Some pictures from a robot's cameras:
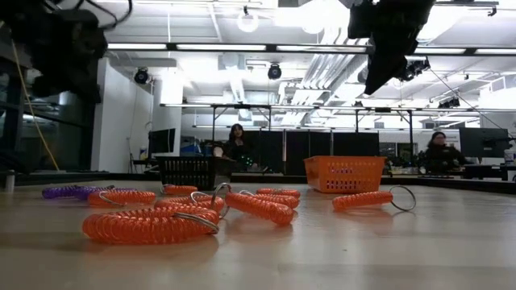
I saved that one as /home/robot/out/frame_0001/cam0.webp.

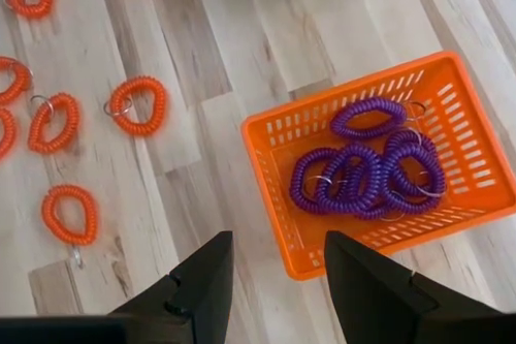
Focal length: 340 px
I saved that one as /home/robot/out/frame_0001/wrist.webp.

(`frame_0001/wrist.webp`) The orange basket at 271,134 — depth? 25.6cm.
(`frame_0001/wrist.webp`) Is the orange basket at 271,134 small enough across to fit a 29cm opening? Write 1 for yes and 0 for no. 1
